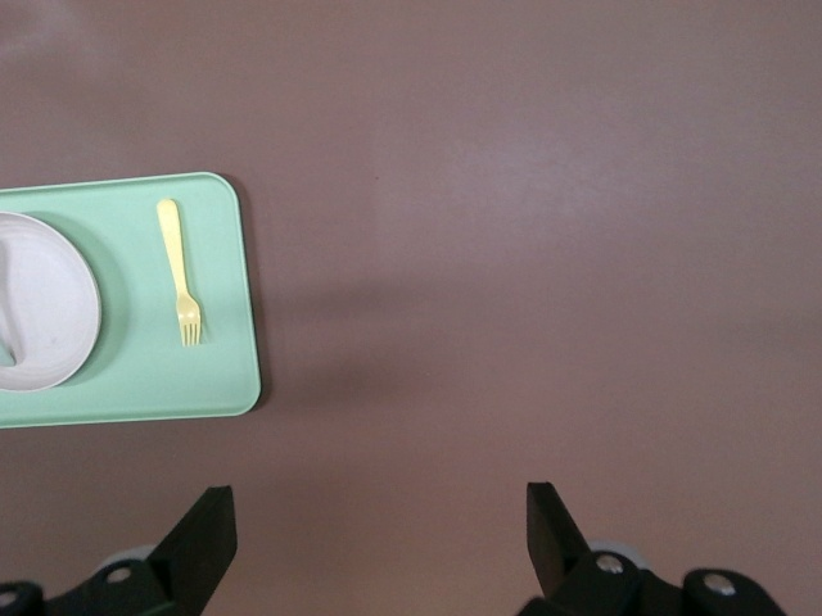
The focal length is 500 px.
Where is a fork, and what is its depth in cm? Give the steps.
Location: (180, 270)
Edges: (166, 198), (194, 344)
Size in pixels = √((194 - 166)² + (344 - 198)²) = 149 px
Real size ≈ 15.9 cm
Distance from the camera = focal length · real size / size in pixels = 500 · 15.9 / 149 = 53.4 cm
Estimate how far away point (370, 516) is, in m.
0.574
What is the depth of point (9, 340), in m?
0.548
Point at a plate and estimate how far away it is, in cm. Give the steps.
Location: (44, 302)
Edges: (50, 226), (50, 386)
Size in pixels = 386 - 226 = 160 px
Real size ≈ 17.9 cm
Distance from the camera = focal length · real size / size in pixels = 500 · 17.9 / 160 = 55.9 cm
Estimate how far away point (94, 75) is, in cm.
51.0
